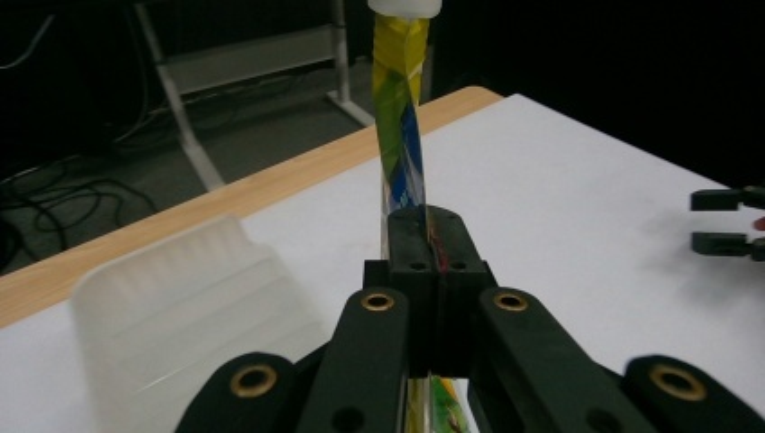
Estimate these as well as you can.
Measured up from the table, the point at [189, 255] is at seven centimetres.
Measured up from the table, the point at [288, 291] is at six centimetres.
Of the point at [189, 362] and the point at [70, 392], the point at [70, 392] is lower.
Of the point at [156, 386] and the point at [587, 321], the point at [587, 321] is lower.
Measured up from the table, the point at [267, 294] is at six centimetres.
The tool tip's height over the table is twenty-four centimetres.
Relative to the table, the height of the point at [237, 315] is six centimetres.
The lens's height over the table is thirty-two centimetres.
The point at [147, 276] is seven centimetres above the table.
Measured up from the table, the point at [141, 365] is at six centimetres.
